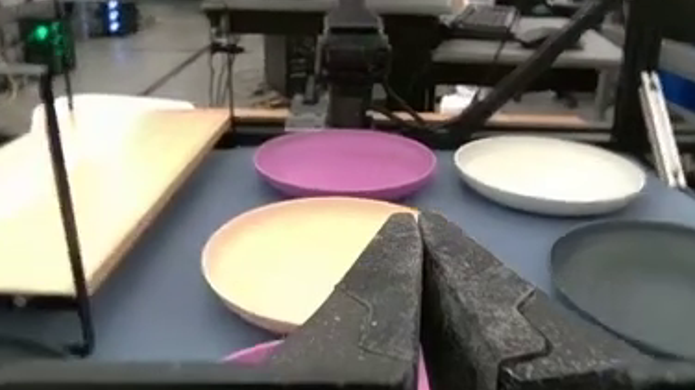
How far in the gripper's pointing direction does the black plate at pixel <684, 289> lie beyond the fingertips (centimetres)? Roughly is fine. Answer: 30 centimetres
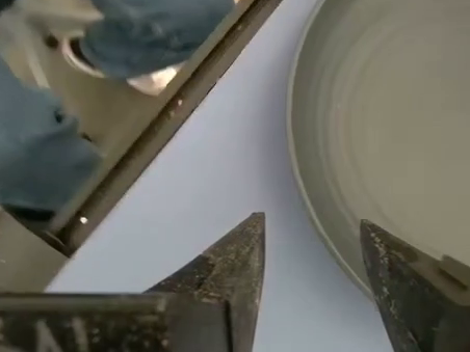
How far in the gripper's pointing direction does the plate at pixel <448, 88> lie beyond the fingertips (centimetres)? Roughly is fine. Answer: 8 centimetres
